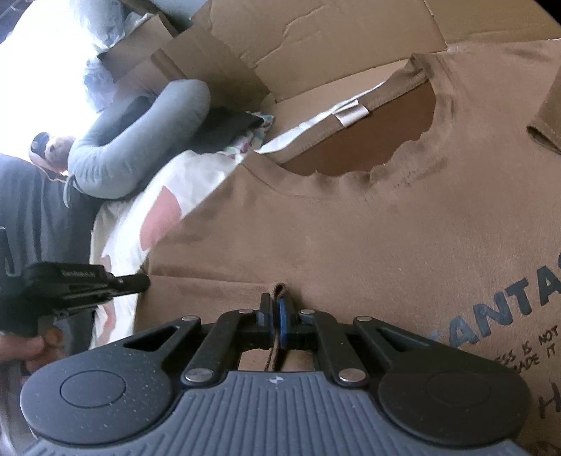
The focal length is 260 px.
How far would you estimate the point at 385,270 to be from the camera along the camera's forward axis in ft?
0.417

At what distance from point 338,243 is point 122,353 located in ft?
0.426

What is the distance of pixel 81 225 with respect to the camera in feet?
1.254

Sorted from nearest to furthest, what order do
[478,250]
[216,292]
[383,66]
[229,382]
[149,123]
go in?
[229,382] → [478,250] → [216,292] → [383,66] → [149,123]

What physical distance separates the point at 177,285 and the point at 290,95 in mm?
371

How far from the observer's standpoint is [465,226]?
0.345ft

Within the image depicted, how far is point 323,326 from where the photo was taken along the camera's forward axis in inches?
3.34

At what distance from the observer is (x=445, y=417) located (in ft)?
0.114

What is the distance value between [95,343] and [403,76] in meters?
0.581

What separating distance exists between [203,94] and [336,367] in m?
0.422

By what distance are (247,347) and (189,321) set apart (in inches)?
0.91

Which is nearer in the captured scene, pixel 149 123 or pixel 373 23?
pixel 373 23

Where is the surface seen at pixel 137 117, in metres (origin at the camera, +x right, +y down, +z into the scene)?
(-0.279, -0.237, 0.428)

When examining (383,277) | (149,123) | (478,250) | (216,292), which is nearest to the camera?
(478,250)

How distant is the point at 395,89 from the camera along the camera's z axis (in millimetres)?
186

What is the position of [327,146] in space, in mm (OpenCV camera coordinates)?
(43, -76, 210)

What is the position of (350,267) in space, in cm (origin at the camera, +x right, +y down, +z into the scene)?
(4.2, 1.8, 14.3)

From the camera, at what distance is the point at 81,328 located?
36.8 centimetres

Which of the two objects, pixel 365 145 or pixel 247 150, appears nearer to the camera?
pixel 365 145

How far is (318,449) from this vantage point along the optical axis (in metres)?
0.034

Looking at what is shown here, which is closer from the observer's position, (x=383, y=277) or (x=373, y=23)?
(x=383, y=277)

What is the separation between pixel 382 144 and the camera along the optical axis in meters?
0.172

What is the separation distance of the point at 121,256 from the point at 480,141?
40.6 centimetres
